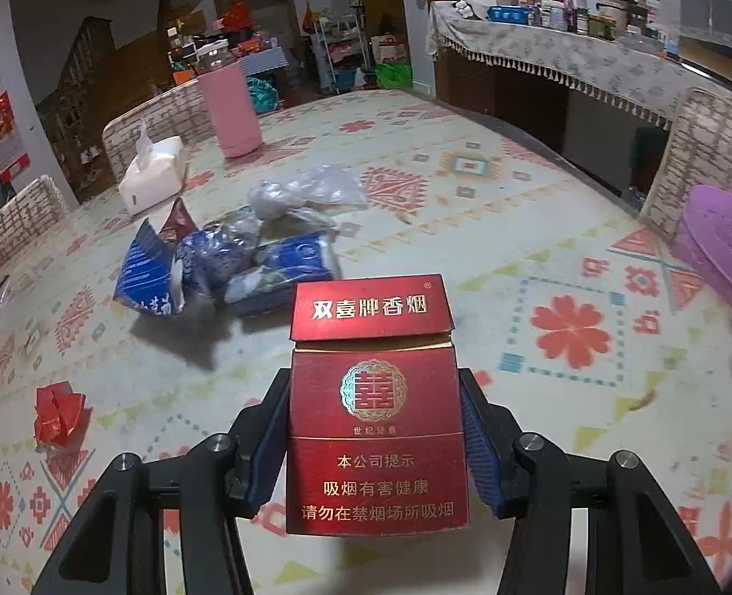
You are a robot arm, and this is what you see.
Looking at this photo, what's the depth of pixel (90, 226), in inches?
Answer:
17.2 inches
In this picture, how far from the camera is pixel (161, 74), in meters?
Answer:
1.982 meters
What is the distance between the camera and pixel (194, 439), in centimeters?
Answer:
17.1 centimeters
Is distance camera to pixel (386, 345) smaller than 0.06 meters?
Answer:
no
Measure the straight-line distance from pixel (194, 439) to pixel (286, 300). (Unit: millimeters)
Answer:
108 millimeters
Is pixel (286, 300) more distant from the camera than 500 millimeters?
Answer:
no
